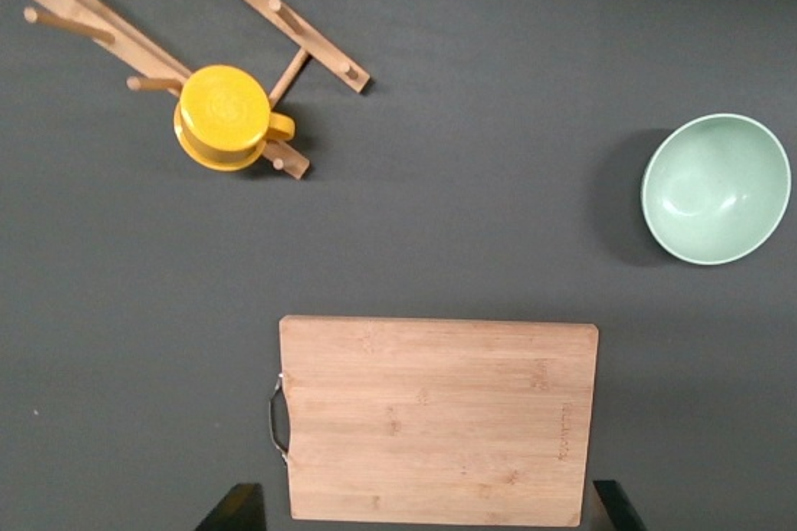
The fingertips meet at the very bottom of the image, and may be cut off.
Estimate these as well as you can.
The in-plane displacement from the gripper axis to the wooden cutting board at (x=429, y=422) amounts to 2.9 centimeters left and 10.2 centimeters down.
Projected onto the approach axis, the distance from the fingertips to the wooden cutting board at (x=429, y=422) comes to 43.6 centimeters.
